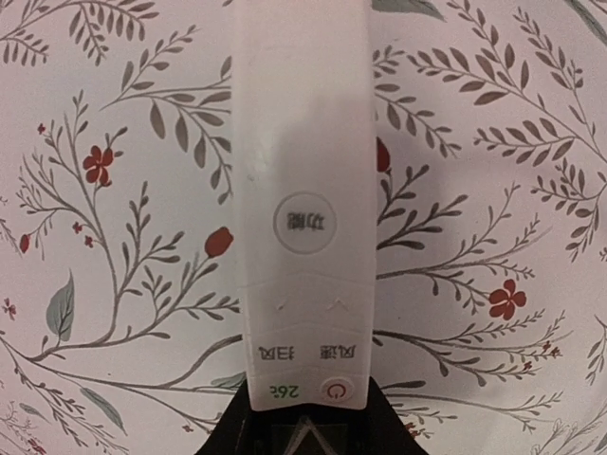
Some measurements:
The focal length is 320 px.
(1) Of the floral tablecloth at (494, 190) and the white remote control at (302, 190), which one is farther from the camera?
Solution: That's the floral tablecloth.
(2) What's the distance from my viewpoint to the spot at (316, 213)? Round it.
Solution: Close to 6 cm.
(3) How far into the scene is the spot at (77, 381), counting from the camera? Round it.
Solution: Approximately 10 cm.
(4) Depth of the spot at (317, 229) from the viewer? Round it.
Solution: I'd estimate 6 cm.
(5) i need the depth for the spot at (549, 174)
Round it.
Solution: The camera is 8 cm from the spot at (549, 174).
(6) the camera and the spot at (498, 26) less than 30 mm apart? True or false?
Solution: False.
